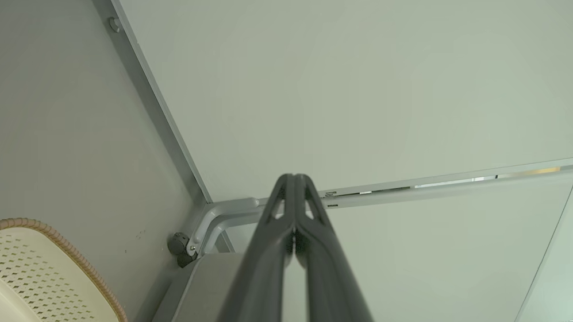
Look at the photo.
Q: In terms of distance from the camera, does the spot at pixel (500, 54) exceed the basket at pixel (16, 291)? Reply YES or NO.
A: YES
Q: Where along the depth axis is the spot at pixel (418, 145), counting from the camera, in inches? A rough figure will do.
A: Roughly 31 inches
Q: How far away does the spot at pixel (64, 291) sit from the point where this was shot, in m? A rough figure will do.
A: Roughly 0.41 meters
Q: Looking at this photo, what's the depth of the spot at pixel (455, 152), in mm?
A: Roughly 788 millimeters
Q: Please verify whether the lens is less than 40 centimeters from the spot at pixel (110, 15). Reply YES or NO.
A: NO
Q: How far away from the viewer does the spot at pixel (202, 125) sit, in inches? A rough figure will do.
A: Roughly 32 inches
